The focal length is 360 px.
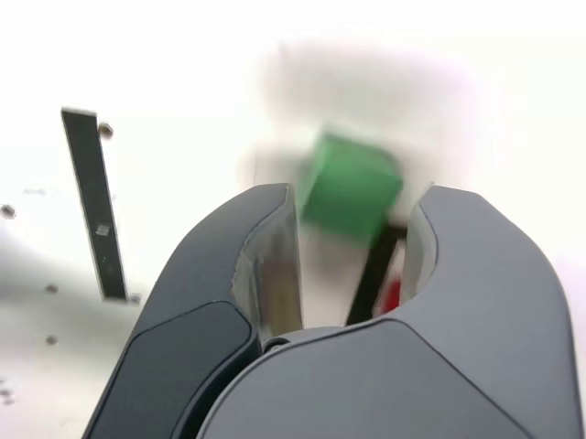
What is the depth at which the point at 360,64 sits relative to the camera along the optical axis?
0.176m

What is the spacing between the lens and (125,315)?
0.285 metres

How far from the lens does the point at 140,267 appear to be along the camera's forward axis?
25.6cm

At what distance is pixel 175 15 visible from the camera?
0.169m

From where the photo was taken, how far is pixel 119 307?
28.1 centimetres

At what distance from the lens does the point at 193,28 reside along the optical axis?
0.563 ft

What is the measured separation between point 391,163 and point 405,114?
0.027 meters

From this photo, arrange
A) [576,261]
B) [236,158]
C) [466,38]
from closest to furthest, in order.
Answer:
[466,38], [236,158], [576,261]

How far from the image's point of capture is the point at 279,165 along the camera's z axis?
0.682ft

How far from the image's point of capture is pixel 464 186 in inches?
8.20

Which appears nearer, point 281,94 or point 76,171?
point 281,94

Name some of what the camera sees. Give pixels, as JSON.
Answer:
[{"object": "green cube", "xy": [350, 186]}]

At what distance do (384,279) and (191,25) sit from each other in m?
0.193

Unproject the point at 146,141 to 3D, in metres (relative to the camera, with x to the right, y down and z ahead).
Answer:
(-0.083, -0.045, 0.204)

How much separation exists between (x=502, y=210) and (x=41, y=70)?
271 millimetres

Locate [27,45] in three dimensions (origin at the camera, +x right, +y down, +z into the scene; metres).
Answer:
(-0.134, -0.089, 0.180)

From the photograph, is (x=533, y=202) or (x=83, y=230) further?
(x=83, y=230)

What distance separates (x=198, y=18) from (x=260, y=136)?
6.4 cm
